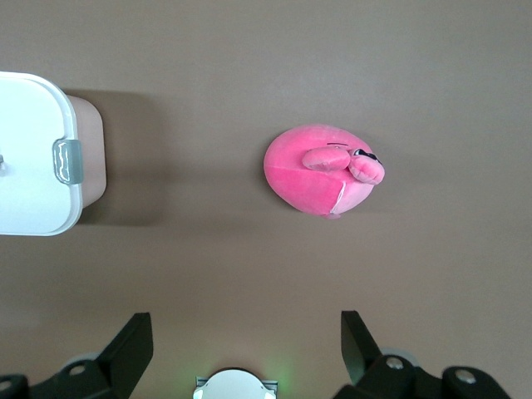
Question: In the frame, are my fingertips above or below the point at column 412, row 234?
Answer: below

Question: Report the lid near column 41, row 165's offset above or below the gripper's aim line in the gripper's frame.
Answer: 75 mm up

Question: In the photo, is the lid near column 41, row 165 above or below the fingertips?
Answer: above

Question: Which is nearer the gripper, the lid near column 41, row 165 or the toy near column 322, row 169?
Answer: the toy

